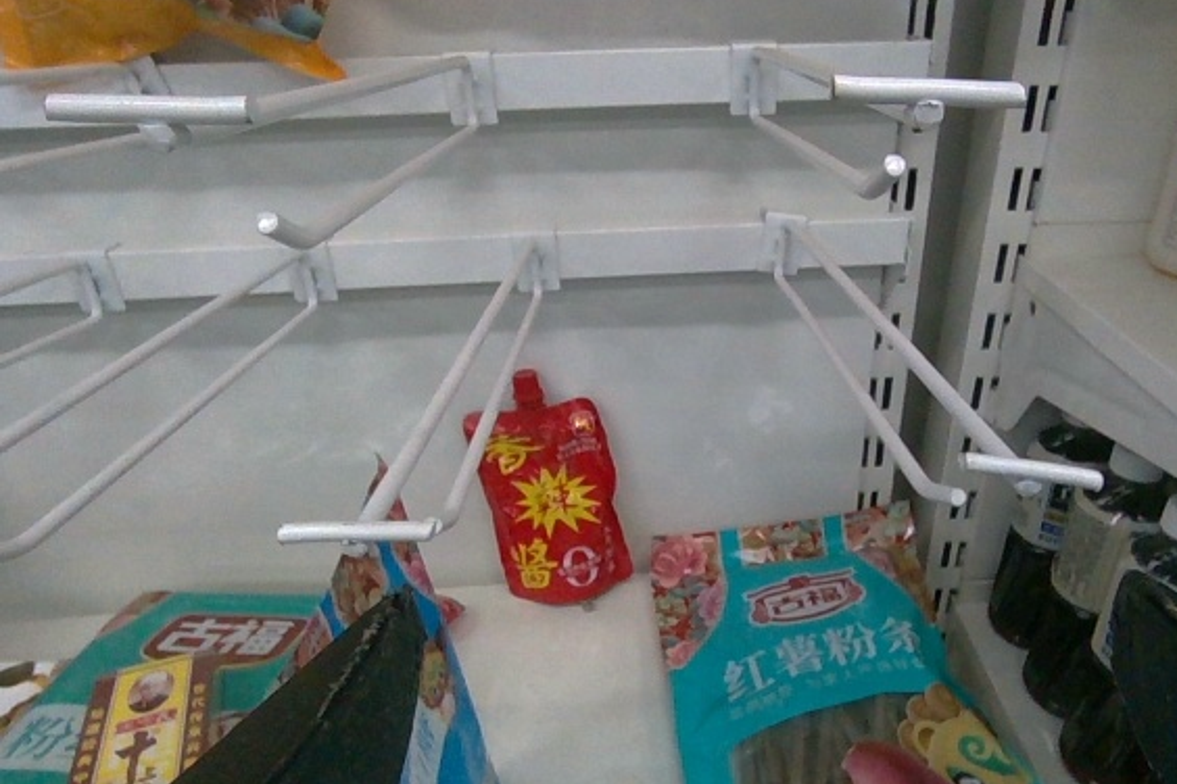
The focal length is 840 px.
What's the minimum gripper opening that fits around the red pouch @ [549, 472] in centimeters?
9.1
